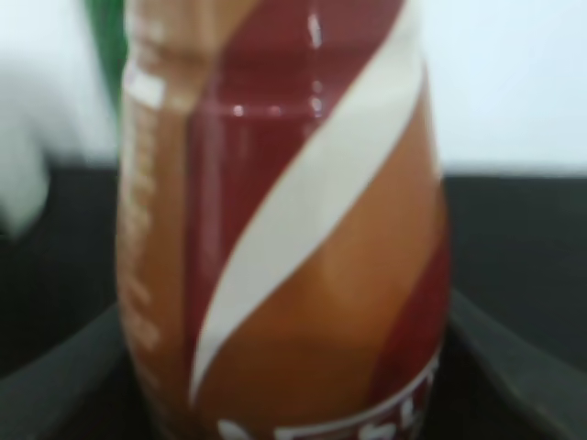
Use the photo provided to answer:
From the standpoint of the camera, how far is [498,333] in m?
0.078

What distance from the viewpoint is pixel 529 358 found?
71 mm

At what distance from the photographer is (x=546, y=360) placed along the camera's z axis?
0.070 metres

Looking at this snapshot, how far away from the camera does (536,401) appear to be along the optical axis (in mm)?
61

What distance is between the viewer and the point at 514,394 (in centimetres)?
6.4

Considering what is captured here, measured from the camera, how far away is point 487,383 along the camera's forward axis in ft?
0.229

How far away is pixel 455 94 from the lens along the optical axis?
0.876 feet

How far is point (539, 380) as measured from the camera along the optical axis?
0.215 feet
